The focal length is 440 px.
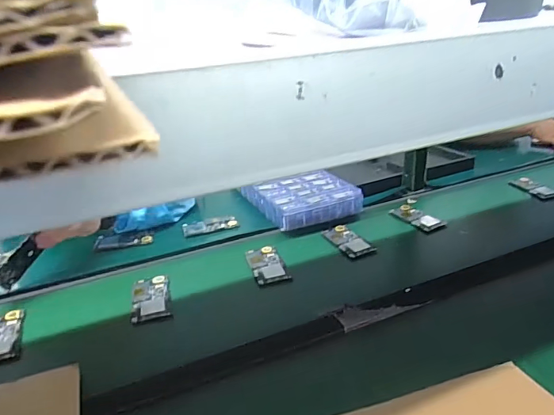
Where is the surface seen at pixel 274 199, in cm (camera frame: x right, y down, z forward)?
(-0.6, -2.0, 104.1)

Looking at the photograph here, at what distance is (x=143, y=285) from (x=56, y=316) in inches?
5.97

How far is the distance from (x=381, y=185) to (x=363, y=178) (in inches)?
2.96

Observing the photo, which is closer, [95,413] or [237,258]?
[95,413]

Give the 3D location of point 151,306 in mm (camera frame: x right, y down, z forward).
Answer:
(-218, 172, 767)

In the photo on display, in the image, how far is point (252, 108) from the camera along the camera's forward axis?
0.17 m

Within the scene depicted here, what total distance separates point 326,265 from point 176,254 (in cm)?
32.2

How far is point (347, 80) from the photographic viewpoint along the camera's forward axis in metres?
0.18

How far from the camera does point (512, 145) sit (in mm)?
1535

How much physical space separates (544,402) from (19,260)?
33.62 inches

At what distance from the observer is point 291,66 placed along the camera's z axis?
0.554 feet

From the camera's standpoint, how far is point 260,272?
84.9 cm

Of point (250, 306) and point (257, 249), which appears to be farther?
point (257, 249)

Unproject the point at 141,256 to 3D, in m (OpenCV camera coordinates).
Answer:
(-0.295, 0.108, 0.959)

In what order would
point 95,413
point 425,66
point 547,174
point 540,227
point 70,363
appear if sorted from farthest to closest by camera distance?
point 547,174 → point 540,227 → point 70,363 → point 95,413 → point 425,66

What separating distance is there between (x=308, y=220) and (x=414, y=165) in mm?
347

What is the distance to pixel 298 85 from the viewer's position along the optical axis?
17.3cm

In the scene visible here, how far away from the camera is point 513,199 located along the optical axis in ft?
3.94

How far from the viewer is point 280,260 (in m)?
0.88

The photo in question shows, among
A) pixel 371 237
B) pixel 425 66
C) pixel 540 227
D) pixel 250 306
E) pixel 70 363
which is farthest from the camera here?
pixel 540 227

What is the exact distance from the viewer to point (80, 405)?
58.7 centimetres

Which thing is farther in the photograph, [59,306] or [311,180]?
[311,180]

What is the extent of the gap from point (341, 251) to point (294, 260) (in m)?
0.10
